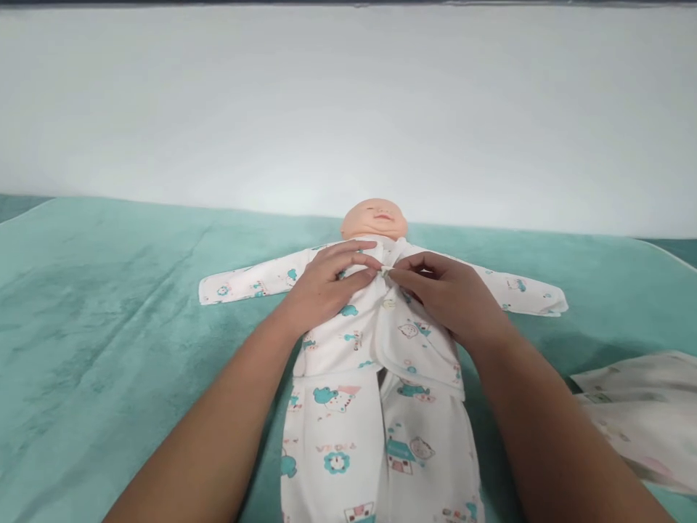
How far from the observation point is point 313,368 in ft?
0.732

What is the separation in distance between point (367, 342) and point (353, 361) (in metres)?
0.024

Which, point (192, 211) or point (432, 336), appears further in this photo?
point (192, 211)

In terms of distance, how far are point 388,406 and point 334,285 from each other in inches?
5.57

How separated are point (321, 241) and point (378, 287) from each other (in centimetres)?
23.5

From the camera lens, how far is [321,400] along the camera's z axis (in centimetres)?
20.2

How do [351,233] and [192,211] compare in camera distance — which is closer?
[351,233]

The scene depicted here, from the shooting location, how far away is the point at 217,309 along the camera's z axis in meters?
0.322

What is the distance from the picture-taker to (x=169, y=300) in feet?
1.052

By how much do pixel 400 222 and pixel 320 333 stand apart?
8.96 inches

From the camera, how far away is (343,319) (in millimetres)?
239

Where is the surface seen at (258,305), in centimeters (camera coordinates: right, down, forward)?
(-13.1, 8.5, 33.9)

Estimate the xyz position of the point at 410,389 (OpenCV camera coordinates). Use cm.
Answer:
(5.1, 14.1, 20.4)

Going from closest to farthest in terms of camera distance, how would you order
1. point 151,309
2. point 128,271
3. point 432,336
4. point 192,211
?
1. point 432,336
2. point 151,309
3. point 128,271
4. point 192,211

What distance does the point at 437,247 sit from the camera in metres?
0.451

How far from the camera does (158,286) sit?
335 millimetres

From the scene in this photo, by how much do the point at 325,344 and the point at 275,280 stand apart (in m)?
0.151

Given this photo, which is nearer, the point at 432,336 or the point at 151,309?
the point at 432,336

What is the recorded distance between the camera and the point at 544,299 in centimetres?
34.1

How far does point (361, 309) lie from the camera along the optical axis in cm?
24.0

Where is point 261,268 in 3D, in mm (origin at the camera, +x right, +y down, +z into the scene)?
(-126, 14, 335)

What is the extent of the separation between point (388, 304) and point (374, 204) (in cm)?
21.3

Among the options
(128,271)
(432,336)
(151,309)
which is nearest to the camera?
(432,336)
